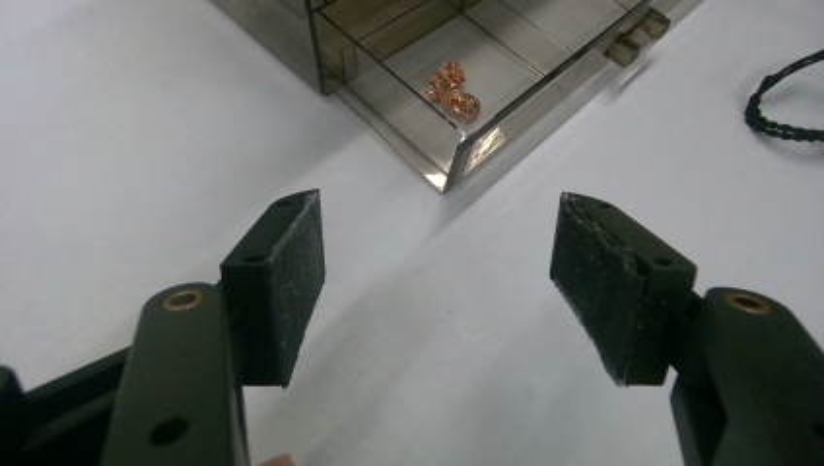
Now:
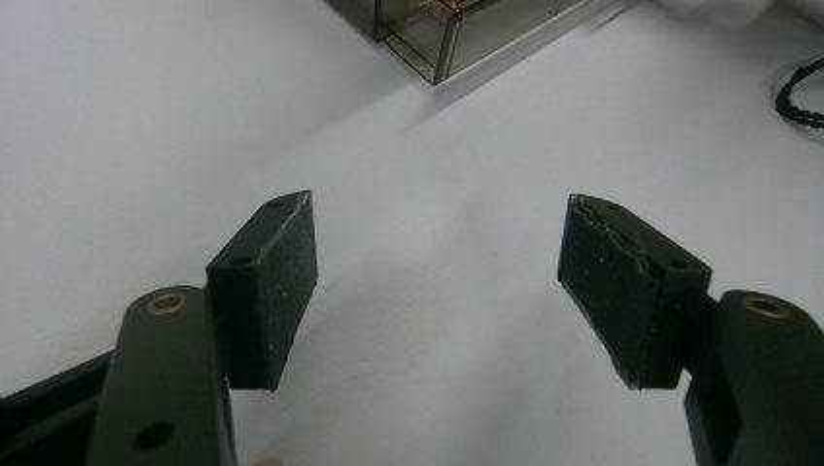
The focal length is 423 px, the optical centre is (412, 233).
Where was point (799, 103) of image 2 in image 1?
[768, 114]
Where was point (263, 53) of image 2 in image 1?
[214, 120]
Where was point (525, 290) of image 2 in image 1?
[483, 348]
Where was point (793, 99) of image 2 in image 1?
[762, 110]
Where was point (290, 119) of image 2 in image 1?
[242, 187]
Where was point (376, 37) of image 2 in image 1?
[324, 91]
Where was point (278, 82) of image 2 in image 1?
[230, 149]
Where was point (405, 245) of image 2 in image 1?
[358, 311]
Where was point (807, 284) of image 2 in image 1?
hidden
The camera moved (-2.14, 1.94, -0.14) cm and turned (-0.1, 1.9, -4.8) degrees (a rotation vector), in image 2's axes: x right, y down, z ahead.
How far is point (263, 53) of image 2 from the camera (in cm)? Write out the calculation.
Same point in image 1: (214, 120)
Lens distortion: small
Without the rotation = (214, 120) rotated by (0.1, -1.9, 4.8) degrees = (207, 100)
Disparity in x = 207 - 263 = -56 px
Pixels from centre = 207 - 412 = -205 px
Depth = (focal length * move right - pixels from centre * move ahead) / disparity = (423 * (-2.14) - (-205) * (-0.14)) / (-56) = (-905.22 - 28.7) / (-56) = -933.92 / (-56) = 16.7 cm
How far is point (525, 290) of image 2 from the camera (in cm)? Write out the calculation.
Same point in image 1: (483, 348)
Lens distortion: small
Without the rotation = (483, 348) rotated by (0.1, -1.9, 4.8) degrees = (459, 352)
Disparity in x = 459 - 525 = -66 px
Pixels from centre = 459 - 412 = 47 px
Depth = (focal length * move right - pixels from centre * move ahead) / disparity = (423 * (-2.14) - 47 * (-0.14)) / (-66) = (-905.22 - (-6.58)) / (-66) = -898.64 / (-66) = 13.6 cm
